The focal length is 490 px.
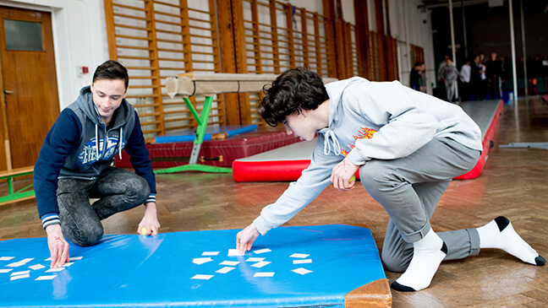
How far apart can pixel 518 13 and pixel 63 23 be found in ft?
43.9

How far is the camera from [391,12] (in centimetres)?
1550

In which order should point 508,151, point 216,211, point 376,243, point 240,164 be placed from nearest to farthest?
point 376,243, point 216,211, point 240,164, point 508,151

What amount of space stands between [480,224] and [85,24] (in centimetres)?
478

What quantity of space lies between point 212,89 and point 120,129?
260 cm

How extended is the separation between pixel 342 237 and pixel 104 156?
116 centimetres

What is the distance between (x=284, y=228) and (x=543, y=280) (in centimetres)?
104

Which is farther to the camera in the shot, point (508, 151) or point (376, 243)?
point (508, 151)

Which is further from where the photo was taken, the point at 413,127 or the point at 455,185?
the point at 455,185

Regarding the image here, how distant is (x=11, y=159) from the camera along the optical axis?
504 cm

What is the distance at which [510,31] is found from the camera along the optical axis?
14.5 metres

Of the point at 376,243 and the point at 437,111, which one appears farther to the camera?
the point at 376,243

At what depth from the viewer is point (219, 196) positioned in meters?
3.55

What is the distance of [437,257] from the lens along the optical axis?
1.64m

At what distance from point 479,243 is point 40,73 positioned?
4.93 m

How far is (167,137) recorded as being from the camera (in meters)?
5.27

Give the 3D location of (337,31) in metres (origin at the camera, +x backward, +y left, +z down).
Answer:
(-11.30, -1.47, -2.83)

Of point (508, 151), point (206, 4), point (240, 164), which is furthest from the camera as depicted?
point (206, 4)

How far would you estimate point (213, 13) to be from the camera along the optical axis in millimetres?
7461

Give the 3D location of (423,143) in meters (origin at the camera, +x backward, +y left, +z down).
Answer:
(-1.49, -0.45, -0.03)

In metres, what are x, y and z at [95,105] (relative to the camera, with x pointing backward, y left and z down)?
(-2.10, 0.77, -0.21)

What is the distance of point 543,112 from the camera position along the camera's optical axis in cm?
899

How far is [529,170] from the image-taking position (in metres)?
3.68
